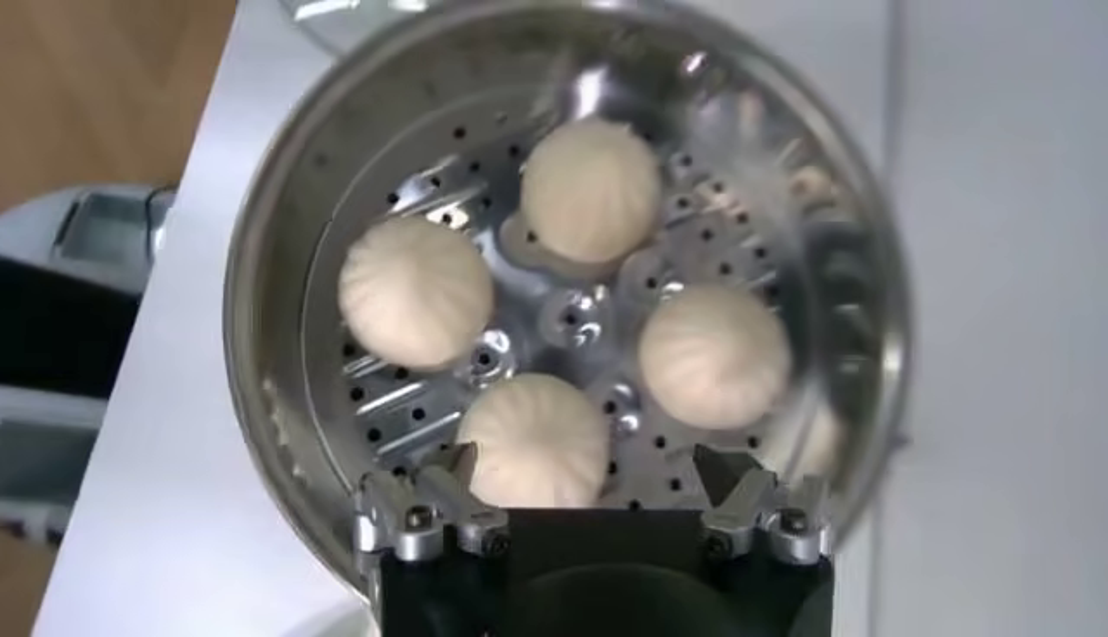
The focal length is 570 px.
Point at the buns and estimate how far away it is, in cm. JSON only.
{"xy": [589, 189], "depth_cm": 27.6}
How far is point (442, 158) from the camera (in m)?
0.322
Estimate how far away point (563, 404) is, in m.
0.262
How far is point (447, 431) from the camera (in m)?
0.293
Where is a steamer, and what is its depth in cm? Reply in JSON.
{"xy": [260, 243], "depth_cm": 24.3}
